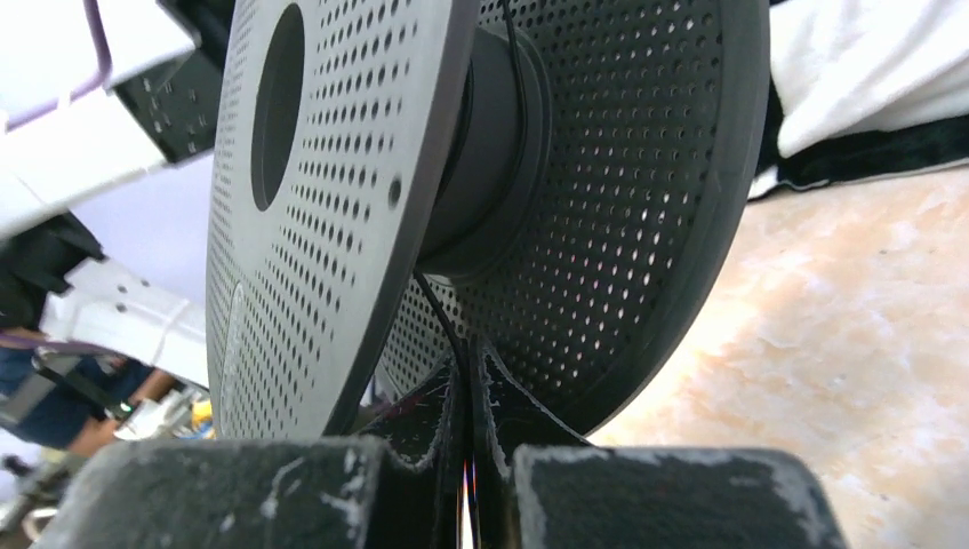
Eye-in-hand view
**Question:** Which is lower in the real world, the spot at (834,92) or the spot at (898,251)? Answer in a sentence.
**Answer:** It's the spot at (898,251).

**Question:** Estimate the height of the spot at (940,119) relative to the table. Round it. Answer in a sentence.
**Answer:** Its height is 2 centimeters.

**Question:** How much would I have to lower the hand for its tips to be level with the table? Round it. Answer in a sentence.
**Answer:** I'd estimate 22 centimeters.

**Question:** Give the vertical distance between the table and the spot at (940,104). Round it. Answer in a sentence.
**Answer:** Its height is 4 centimeters.

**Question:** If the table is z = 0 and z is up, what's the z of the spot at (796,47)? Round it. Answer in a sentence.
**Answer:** It's 10 centimeters up.

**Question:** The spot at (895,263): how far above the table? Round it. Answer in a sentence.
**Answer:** It's 0 centimeters up.

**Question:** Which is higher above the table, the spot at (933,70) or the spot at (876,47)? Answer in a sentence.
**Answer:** The spot at (876,47) is higher.

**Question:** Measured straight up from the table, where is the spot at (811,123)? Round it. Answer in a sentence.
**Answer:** It's 5 centimeters up.

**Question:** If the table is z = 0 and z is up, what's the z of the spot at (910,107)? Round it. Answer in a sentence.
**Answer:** It's 4 centimeters up.

